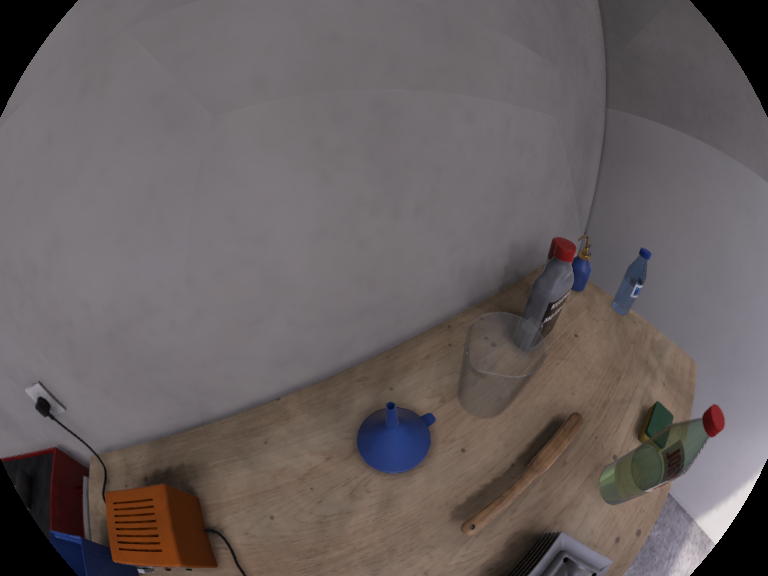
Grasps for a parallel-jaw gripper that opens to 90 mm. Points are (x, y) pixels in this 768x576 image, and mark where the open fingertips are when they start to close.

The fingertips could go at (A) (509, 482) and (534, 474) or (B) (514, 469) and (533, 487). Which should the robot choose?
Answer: B

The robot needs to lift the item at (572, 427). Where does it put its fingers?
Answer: [[517, 463], [537, 483]]

